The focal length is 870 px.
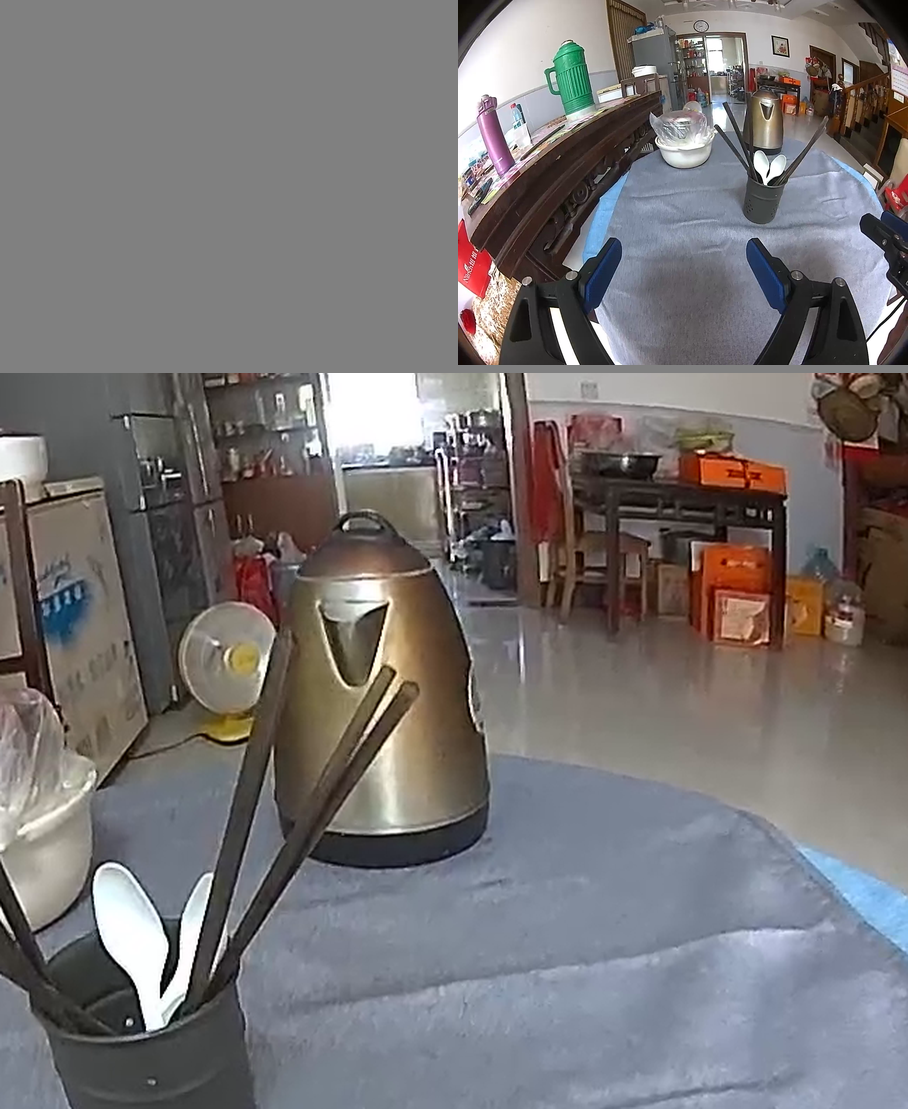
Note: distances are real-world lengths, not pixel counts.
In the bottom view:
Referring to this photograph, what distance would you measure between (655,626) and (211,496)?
2198 mm

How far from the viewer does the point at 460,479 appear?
483.8 cm

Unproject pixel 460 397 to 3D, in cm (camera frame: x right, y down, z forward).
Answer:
(14.5, -195.3, 464.3)

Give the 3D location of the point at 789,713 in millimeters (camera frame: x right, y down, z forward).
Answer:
(1247, -169, 3052)

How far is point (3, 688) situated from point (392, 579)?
263 millimetres

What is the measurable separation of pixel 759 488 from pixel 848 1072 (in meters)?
3.908

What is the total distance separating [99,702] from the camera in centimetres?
233.6

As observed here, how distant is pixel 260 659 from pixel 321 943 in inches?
89.40

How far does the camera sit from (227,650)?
2.613 m

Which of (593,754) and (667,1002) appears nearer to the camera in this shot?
(667,1002)

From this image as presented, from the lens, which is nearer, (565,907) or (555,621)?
(565,907)

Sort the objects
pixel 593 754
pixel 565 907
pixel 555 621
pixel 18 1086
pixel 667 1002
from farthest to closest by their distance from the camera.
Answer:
pixel 555 621, pixel 593 754, pixel 565 907, pixel 667 1002, pixel 18 1086

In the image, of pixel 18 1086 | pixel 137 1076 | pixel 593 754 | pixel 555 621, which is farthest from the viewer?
pixel 555 621

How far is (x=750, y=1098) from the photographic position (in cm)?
37.4

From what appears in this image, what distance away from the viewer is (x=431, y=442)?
4759 mm

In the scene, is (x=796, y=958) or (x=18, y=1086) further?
(x=796, y=958)

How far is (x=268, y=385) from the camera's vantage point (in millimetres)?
4372

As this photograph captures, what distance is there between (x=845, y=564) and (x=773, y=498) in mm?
1164

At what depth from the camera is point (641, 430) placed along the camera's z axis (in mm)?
4437

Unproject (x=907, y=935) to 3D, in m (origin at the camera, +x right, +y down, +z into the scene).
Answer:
(0.297, 0.099, 0.493)

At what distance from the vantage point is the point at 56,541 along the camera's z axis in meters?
2.108

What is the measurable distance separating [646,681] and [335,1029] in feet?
10.035

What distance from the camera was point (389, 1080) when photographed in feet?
1.255
